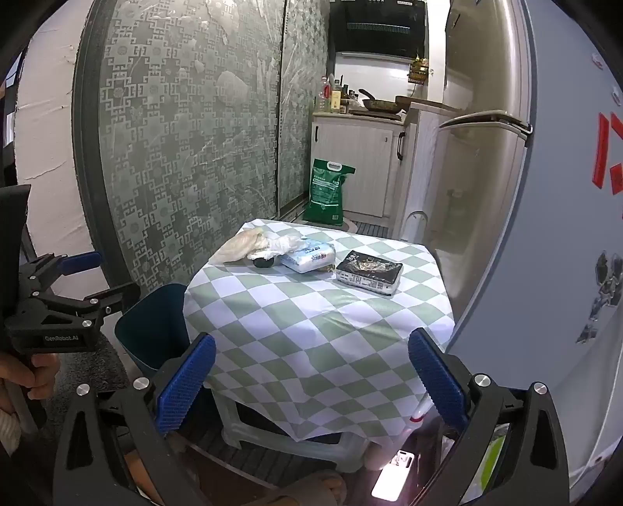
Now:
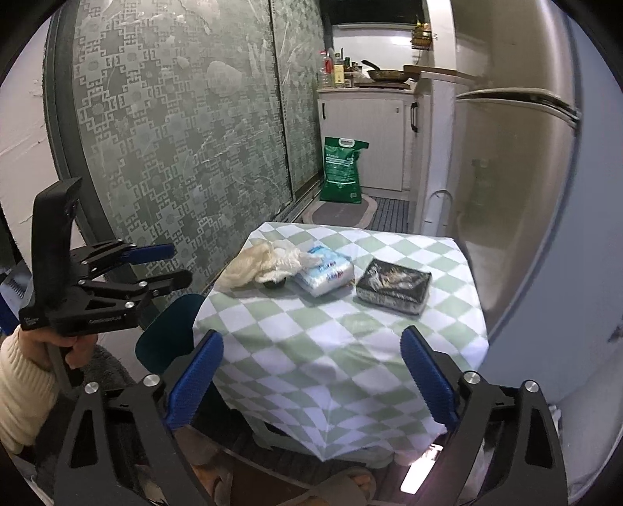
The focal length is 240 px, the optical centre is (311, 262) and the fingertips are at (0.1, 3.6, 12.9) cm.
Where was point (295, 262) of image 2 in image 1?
[285, 243]
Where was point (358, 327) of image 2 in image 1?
[337, 299]
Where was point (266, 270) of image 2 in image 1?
[258, 249]
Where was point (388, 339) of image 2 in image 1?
[364, 311]
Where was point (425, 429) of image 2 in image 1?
[398, 412]
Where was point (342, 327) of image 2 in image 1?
[323, 298]
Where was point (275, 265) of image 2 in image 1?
[267, 245]
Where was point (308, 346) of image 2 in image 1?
[292, 311]
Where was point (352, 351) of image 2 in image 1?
[332, 318]
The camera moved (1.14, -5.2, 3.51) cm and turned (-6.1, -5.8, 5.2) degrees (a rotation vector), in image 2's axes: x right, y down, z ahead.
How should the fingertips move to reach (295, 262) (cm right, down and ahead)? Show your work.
Same point in image 1: (285, 243)
Lens distortion: small
Corrected for the turn = (285, 243) rotated by (6.1, 5.8, -5.2) degrees = (306, 219)
Disparity in y = 219 − 262 = -43 px
Pixels from centre = 219 − 262 = -43 px
Depth = (focal length × move down − pixels from centre × move ahead) / disparity = (240 × (-5.2) − (-43) × 3.51) / (-43) = (-1248 − (-150.93)) / (-43) = -1097.07 / (-43) = 25.5 cm
Right of the camera = (x − centre x) × depth / focal length = (295 − 311) × 25.5 / 240 = -1.7 cm
Down from the camera = (y − centre y) × depth / focal length = (262 − 262) × 25.5 / 240 = 0.0 cm
Offset = (right, down, depth) − fingertips = (-1.7, 0.0, 25.5) − (0.1, 3.6, 12.9) = (-1.8, -3.6, 12.6) cm
Would the fingertips close on that exact spot? no
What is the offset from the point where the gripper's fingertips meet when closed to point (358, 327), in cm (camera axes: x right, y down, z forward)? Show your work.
Same point in image 1: (337, 299)
Lens distortion: small
Corrected for the turn = (337, 299) rotated by (6.1, 5.8, -5.2) degrees = (364, 270)
Disparity in y = 270 − 327 = -57 px
Pixels from centre = 270 − 262 = 8 px
Depth = (focal length × move down − pixels from centre × move ahead) / disparity = (240 × (-5.2) − 8 × 3.51) / (-57) = (-1248 − 28.08) / (-57) = -1276.08 / (-57) = 22.4 cm
Right of the camera ≈ 4.6 cm
Down from the camera ≈ 6.3 cm
Offset = (right, down, depth) − fingertips = (4.6, 6.3, 22.4) − (0.1, 3.6, 12.9) = (4.5, 2.7, 9.5) cm
Would the fingertips close on that exact spot? no
